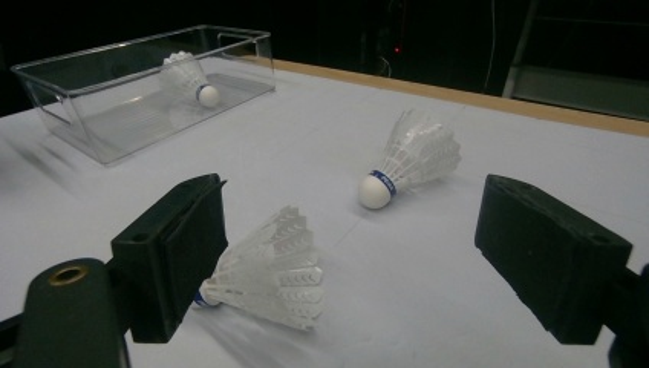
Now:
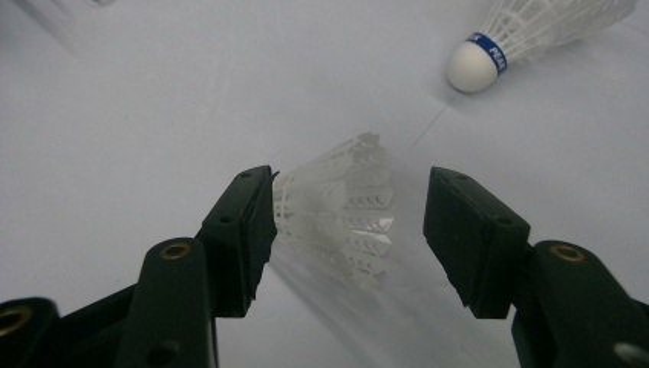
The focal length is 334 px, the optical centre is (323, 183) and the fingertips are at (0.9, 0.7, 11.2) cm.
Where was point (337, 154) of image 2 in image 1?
[265, 225]
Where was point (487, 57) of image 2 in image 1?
[381, 182]
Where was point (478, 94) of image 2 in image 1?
[382, 210]
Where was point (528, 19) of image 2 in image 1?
[400, 160]
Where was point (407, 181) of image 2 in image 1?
[334, 266]
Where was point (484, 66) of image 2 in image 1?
[380, 188]
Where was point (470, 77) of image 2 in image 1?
[373, 197]
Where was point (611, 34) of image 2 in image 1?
[459, 177]
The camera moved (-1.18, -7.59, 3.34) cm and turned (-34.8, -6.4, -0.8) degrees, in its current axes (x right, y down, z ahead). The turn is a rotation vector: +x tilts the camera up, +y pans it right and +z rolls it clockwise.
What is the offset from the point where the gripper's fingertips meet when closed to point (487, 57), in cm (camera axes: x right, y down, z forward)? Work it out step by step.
Match in image 1: (381, 182)
Lens distortion: small
With the camera's turn undone = (381, 182) rotated by (34.8, 6.4, 0.8) degrees = (441, -53)
Shift in y = -53 - 57 = -110 px
Pixels from centre = -53 - 183 = -236 px
Depth = (focal length * move down - pixels from centre * move ahead) / shift = (334 * (-7.59) - (-236) * 3.34) / (-110) = (-2535.06 - (-788.24)) / (-110) = -1746.82 / (-110) = 15.9 cm
Right of the camera = (x - centre x) * depth / focal length = (487 - 323) * 15.9 / 334 = 7.8 cm
Down from the camera = (y - centre y) * depth / focal length = (57 - 183) * 15.9 / 334 = -6.0 cm
Offset = (right, down, depth) - fingertips = (7.8, -6.0, 15.9) - (0.9, 0.7, 11.2) = (6.9, -6.7, 4.7) cm
Between the fingers? no
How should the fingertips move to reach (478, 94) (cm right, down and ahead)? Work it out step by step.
Match in image 1: (382, 210)
Lens distortion: small
With the camera's turn undone = (382, 210) rotated by (34.8, 6.4, 0.8) degrees = (436, -13)
Shift in y = -13 - 94 = -107 px
Pixels from centre = -13 - 183 = -196 px
Depth = (focal length * move down - pixels from centre * move ahead) / shift = (334 * (-7.59) - (-196) * 3.34) / (-107) = (-2535.06 - (-654.64)) / (-107) = -1880.42 / (-107) = 17.6 cm
Right of the camera = (x - centre x) * depth / focal length = (478 - 323) * 17.6 / 334 = 8.2 cm
Down from the camera = (y - centre y) * depth / focal length = (94 - 183) * 17.6 / 334 = -4.7 cm
Offset = (right, down, depth) - fingertips = (8.2, -4.7, 17.6) - (0.9, 0.7, 11.2) = (7.3, -5.4, 6.4) cm
Between the fingers? no
